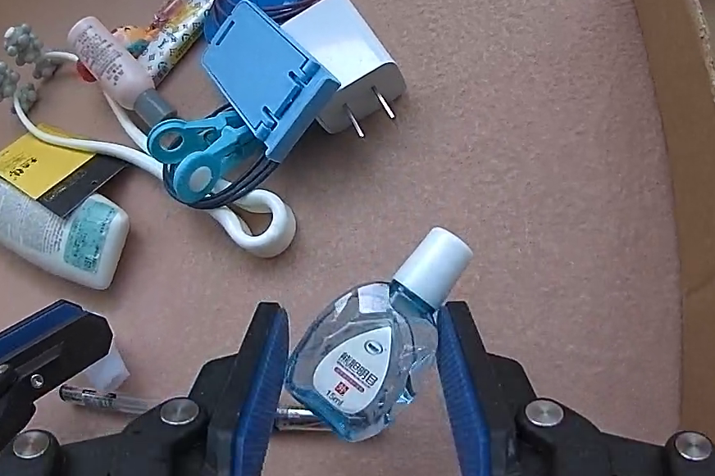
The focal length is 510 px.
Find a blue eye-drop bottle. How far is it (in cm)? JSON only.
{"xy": [359, 362], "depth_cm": 10.7}
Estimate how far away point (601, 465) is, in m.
0.060
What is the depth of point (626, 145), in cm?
15.9
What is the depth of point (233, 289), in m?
0.187
